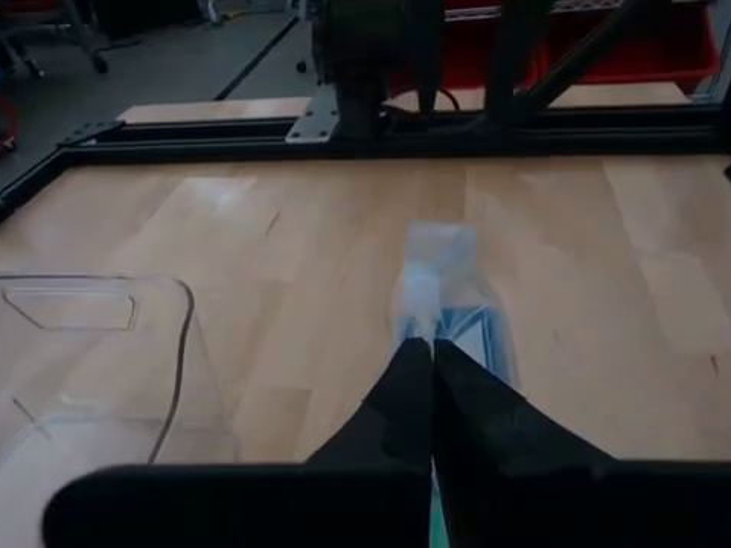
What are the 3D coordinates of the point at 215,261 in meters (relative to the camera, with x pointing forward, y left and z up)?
(0.422, 0.126, 0.011)

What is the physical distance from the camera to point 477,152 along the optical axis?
0.501m

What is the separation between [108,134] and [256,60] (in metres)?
3.238

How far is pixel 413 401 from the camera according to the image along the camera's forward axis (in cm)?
7.4

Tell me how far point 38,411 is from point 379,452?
34.1 cm

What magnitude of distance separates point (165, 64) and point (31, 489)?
4024 mm

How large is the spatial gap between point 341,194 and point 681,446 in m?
0.342

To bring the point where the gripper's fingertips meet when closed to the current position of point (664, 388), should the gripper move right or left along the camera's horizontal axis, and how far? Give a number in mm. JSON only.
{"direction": "right", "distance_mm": 157}

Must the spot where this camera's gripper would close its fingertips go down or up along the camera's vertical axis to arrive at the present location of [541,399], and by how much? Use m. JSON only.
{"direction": "down", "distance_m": 0.052}

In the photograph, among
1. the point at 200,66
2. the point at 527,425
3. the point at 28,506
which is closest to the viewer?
the point at 527,425

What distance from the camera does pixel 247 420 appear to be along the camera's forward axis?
29.4 cm

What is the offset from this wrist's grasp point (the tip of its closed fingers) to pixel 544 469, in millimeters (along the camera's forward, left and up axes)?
(-54, -6, -2)

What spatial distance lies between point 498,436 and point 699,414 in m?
0.261

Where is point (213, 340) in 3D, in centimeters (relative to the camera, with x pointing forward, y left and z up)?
(35.0, 10.6, -4.7)

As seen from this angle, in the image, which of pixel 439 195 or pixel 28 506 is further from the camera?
pixel 439 195

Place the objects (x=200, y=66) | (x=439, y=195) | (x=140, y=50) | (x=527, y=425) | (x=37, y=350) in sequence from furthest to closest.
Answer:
1. (x=140, y=50)
2. (x=200, y=66)
3. (x=439, y=195)
4. (x=37, y=350)
5. (x=527, y=425)

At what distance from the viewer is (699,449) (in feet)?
0.800

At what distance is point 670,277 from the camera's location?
0.339 meters

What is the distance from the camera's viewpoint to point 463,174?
0.481m

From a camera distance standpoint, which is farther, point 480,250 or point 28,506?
point 480,250

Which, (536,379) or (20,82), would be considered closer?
(536,379)

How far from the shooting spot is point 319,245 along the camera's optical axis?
420mm

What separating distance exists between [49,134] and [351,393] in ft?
10.839

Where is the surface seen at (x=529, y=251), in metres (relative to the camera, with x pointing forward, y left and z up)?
(0.381, -0.128, 0.017)

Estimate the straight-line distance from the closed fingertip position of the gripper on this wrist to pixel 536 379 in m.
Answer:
0.205

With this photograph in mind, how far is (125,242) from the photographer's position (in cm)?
46.3

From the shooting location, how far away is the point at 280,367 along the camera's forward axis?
322 mm
